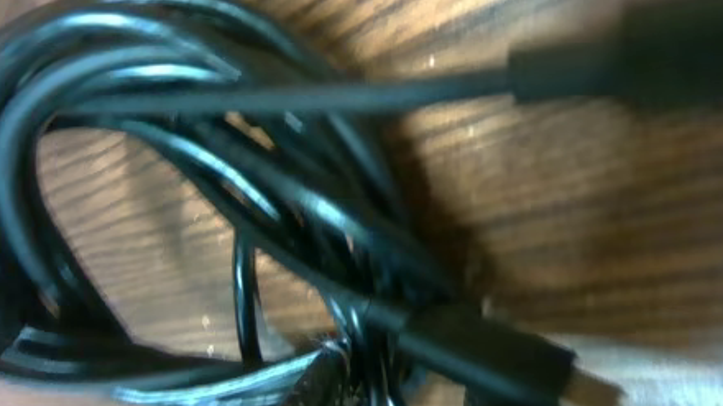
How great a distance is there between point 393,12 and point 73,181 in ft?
0.436

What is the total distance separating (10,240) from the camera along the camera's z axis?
11.9 centimetres

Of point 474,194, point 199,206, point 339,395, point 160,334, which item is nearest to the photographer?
point 339,395

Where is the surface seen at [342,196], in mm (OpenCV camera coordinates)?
(-3, -1, 90)

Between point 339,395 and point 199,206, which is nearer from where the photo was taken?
point 339,395

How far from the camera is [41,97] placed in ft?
0.337

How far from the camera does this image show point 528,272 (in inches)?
3.77

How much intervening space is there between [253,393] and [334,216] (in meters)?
0.054

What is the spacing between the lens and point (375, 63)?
3.86 inches

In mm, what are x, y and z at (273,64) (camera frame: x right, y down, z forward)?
(-15, -24, 92)

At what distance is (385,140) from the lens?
0.103 m

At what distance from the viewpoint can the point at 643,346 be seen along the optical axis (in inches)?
3.46

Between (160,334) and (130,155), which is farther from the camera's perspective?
(160,334)

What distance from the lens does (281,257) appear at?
0.324 ft

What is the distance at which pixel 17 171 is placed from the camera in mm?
112

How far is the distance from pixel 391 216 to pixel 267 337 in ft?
0.239

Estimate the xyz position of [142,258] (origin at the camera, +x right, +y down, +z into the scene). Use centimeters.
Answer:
(-6.7, 1.7, 17.4)

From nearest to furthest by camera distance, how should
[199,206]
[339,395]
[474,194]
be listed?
[339,395] < [474,194] < [199,206]

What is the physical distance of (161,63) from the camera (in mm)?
95

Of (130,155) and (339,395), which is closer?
(339,395)

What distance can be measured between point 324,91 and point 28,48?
0.056m
